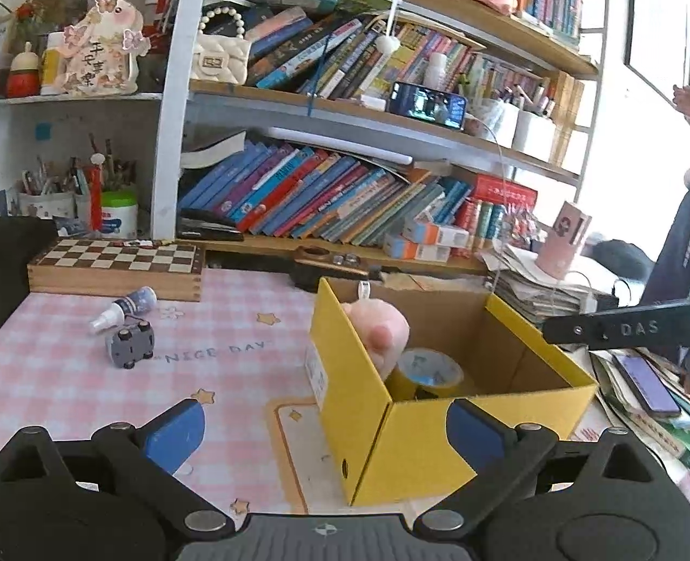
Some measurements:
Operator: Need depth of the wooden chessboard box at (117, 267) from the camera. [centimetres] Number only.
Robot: 52.3
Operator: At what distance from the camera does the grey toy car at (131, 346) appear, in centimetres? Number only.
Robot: 39.5
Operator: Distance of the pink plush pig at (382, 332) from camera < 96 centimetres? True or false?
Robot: true
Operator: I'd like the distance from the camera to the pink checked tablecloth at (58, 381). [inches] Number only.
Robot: 13.4
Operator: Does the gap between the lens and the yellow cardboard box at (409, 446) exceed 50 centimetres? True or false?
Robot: false
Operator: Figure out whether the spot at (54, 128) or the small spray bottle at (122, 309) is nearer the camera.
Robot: small spray bottle at (122, 309)
